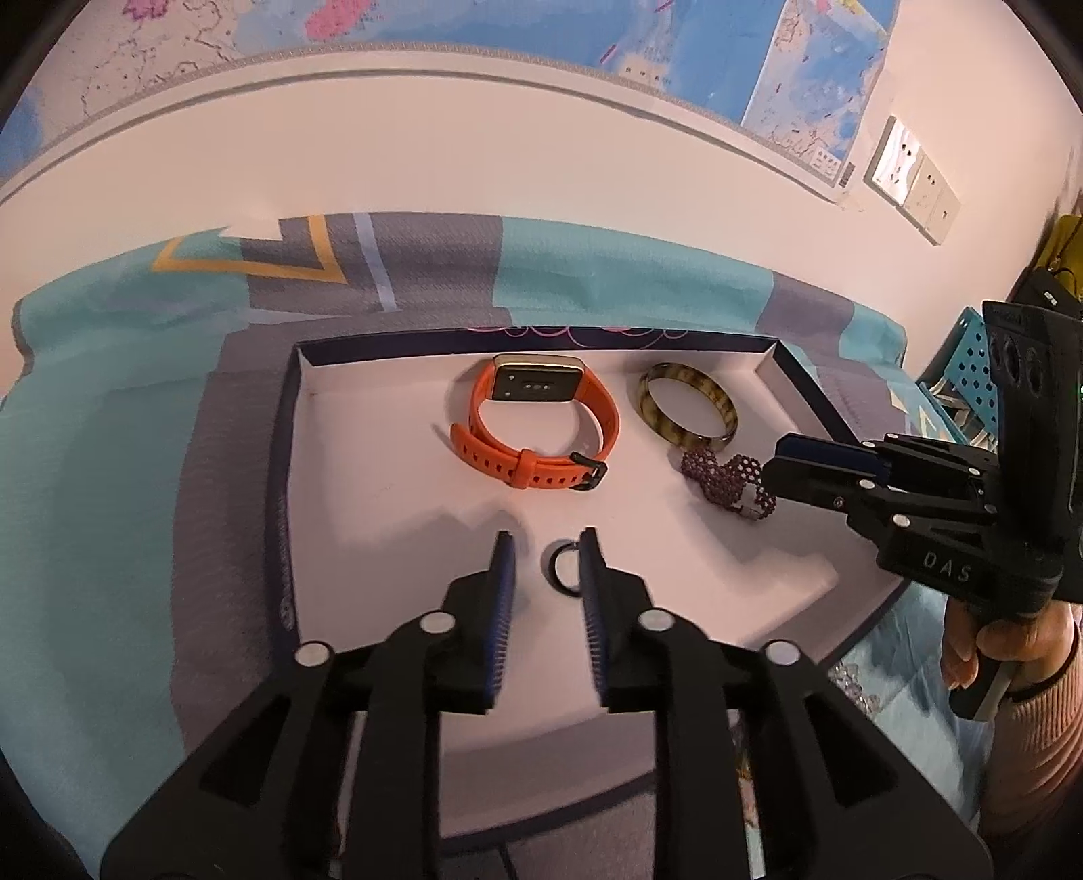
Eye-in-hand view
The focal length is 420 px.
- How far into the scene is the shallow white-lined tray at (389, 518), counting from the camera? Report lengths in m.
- Around 0.146m
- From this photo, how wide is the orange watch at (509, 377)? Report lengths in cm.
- Around 6.6cm
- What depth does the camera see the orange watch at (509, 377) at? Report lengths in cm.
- Around 18.6cm
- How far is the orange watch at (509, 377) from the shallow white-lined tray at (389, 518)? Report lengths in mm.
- Around 82mm
